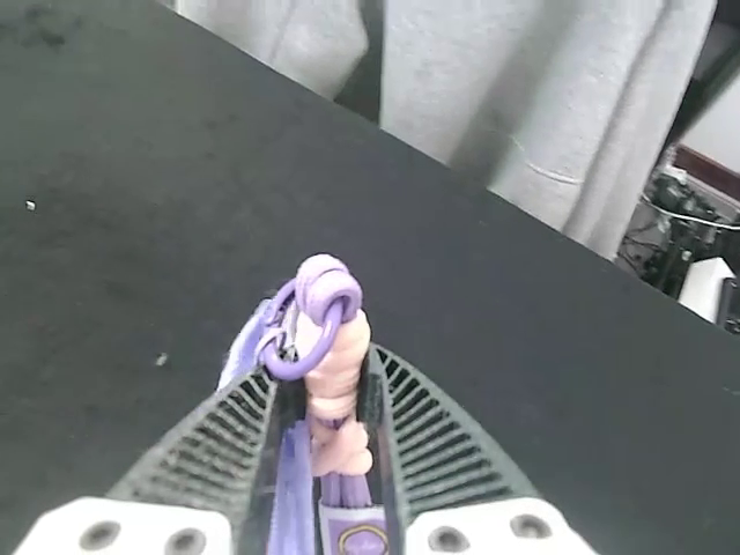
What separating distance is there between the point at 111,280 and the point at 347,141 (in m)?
0.242

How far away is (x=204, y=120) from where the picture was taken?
19.37 inches

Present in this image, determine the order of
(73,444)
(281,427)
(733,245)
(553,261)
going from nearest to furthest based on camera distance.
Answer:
(281,427)
(73,444)
(553,261)
(733,245)

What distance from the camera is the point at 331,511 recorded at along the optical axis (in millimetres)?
135

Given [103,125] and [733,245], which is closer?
[103,125]

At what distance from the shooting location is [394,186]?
47.9cm

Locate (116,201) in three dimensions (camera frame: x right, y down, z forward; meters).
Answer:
(-0.202, -0.058, 0.430)

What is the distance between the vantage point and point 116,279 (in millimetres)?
394

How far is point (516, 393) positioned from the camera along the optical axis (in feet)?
1.272

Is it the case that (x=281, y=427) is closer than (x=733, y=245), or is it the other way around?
(x=281, y=427)

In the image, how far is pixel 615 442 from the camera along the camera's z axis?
379mm

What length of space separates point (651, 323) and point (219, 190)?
1.248 feet

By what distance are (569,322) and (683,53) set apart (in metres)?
0.362

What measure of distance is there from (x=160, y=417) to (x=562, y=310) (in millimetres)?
316

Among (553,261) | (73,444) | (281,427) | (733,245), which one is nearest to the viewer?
(281,427)

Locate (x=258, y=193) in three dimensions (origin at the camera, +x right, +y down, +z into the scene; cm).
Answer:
(-9.1, -6.8, 45.3)

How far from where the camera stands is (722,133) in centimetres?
167.5

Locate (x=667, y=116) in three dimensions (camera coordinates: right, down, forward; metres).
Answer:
(0.362, -0.186, 0.627)

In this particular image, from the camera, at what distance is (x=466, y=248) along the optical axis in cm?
45.3

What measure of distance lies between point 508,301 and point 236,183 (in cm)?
25.2

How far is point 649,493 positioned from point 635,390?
7.5cm

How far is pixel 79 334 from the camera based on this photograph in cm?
36.7
